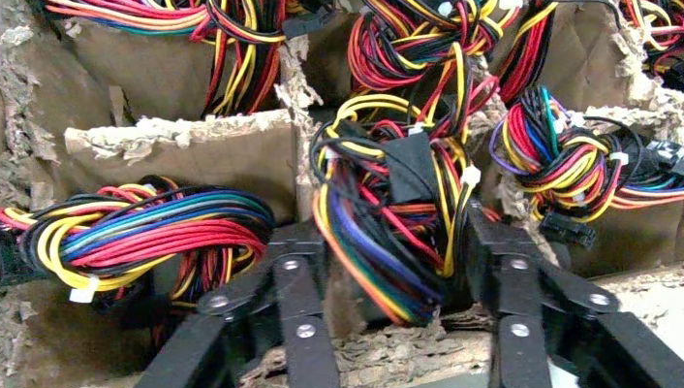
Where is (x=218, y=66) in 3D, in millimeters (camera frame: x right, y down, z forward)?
(-56, -58, 196)

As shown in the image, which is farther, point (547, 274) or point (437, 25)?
point (437, 25)

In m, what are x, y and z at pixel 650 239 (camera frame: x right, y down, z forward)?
(0.153, 0.022, 0.198)

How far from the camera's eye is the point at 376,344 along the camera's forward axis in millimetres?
148

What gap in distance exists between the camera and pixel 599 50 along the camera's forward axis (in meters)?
0.226

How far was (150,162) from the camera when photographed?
202 mm

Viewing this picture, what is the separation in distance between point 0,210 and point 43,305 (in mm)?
36

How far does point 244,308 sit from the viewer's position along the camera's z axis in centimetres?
10.4

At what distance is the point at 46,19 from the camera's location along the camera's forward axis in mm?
189

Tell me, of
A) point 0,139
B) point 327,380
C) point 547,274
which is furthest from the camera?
point 0,139

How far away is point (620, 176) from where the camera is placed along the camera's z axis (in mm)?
167

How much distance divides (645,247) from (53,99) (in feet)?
0.928

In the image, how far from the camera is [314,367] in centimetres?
8.3

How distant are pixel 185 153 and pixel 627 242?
223mm

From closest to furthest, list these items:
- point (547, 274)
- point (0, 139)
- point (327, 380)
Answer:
point (327, 380)
point (547, 274)
point (0, 139)

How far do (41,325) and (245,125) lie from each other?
0.106 metres

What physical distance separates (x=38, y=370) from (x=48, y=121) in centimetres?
9.6

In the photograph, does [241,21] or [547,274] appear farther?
[241,21]

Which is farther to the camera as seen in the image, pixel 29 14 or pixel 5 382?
pixel 29 14

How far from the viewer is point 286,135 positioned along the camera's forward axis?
19.7 centimetres

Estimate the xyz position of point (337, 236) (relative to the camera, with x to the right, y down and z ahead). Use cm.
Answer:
(-0.1, 1.4, 14.2)

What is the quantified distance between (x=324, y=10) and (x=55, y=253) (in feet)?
0.422

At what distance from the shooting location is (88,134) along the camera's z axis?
189mm
